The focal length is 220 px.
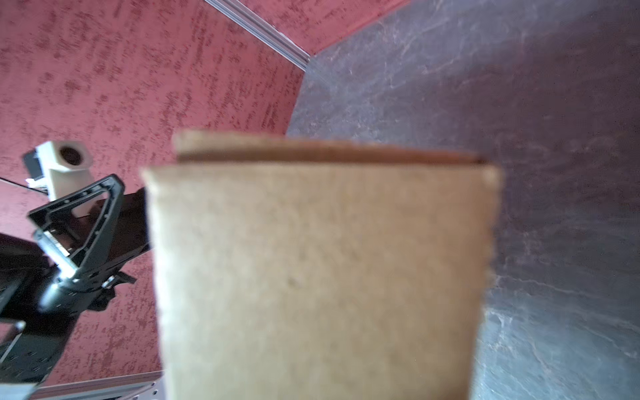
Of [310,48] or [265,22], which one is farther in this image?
[310,48]

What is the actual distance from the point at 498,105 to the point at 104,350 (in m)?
0.99

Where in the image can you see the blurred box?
(318,270)

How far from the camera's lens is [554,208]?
0.629 feet

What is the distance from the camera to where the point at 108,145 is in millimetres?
536

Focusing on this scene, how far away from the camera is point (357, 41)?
49.8 centimetres

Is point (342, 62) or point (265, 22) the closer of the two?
point (342, 62)

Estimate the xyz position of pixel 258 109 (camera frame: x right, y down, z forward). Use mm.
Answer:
(-180, -246, 703)

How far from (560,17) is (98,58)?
791mm

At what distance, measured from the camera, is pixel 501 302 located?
0.20m

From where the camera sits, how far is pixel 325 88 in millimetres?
565

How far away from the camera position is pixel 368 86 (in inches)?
16.95

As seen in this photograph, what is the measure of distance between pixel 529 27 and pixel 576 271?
23.3cm

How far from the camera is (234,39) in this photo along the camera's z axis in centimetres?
63.3

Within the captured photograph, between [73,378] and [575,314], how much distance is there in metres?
0.99

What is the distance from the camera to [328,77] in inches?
22.33

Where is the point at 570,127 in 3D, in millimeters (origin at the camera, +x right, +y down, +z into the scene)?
(222, -54, 195)

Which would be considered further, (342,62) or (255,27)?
(255,27)
